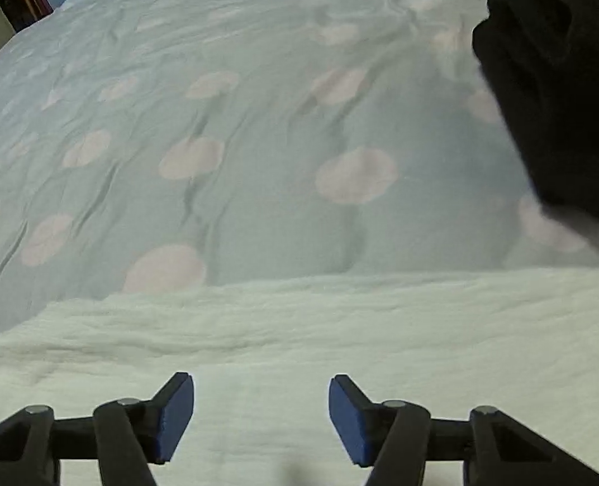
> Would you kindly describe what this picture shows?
The picture shows a pale grey-blue cover with light pinkish spots, a whitish cloth in front of it, a dark fabric-like item at the upper right, and two gripper fingers at the bottom.
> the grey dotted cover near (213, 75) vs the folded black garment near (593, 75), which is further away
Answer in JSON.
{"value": "grey dotted cover"}
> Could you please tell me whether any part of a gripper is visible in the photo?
Yes, it is.
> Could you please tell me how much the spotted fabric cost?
I'm afraid the photo can't tell me what the fabric cost.
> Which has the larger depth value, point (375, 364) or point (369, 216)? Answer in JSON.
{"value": "point (369, 216)"}
